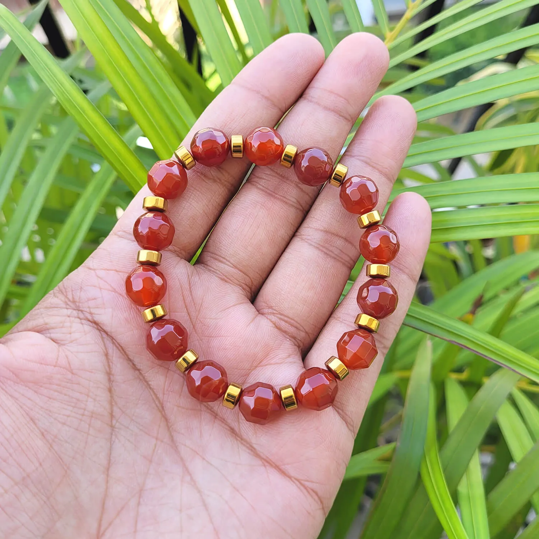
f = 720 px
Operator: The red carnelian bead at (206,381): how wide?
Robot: 1.0 centimeters
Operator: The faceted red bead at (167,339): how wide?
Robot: 1.0 centimeters
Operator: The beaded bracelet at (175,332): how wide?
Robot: 7.2 centimeters
